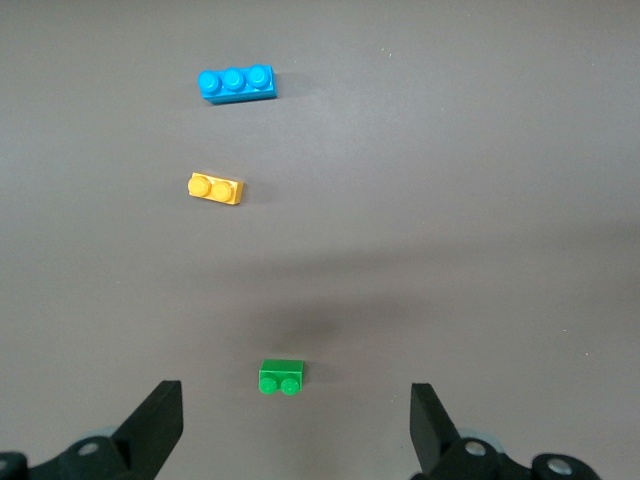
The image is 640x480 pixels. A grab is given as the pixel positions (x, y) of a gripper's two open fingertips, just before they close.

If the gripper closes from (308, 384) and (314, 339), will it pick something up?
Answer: No

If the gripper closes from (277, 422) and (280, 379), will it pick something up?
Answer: No

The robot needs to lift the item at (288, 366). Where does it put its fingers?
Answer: [[275, 395], [287, 351]]

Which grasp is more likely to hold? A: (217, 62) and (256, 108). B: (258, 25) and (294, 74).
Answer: A

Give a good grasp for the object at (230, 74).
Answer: [[237, 65], [242, 105]]

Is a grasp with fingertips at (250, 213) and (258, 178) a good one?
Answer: No

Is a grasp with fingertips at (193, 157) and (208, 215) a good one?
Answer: Yes

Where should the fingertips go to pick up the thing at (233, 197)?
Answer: [[215, 206], [221, 170]]

